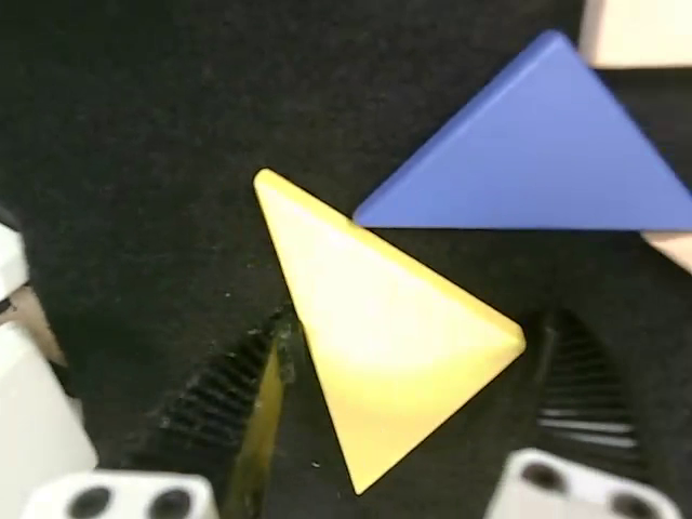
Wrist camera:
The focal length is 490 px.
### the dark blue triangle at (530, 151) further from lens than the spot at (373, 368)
No

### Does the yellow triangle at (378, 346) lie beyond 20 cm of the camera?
No

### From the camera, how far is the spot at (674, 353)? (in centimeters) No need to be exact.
12 cm

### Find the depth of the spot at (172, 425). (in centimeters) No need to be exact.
9 cm

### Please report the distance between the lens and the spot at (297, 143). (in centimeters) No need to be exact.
10 cm

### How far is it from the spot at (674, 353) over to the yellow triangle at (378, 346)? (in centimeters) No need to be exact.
7 cm

